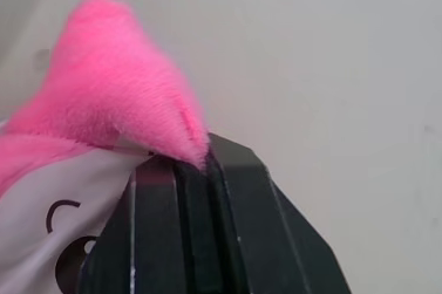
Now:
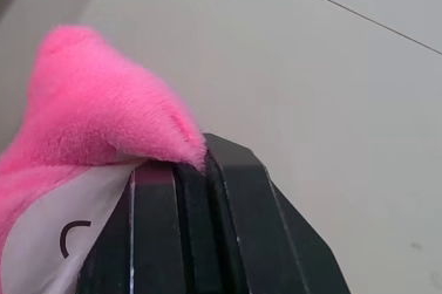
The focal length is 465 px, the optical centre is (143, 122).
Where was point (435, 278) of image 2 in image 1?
[438, 168]
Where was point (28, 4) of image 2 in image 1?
out of view
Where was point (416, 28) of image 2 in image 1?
out of view
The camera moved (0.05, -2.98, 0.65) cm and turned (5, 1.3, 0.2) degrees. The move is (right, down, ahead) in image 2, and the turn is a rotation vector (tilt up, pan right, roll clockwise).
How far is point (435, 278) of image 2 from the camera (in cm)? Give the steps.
Match in image 1: (438, 168)
Lens distortion: small
Without the rotation = (438, 168) rotated by (-5, -1.3, -0.2) degrees = (427, 207)
Shift in y = 207 − 278 = -71 px
Pixels from centre = 207 − 122 = 85 px
Depth = (focal length × move down − pixels from centre × move ahead) ÷ shift = (465 × (-2.98) − 85 × 0.65) ÷ (-71) = (-1385.7 − 55.25) ÷ (-71) = -1440.95 ÷ (-71) = 20.3 cm
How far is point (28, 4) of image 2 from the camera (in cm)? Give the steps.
Match in image 1: out of view, so can't triangulate
Estimated depth ≈ 19.3 cm
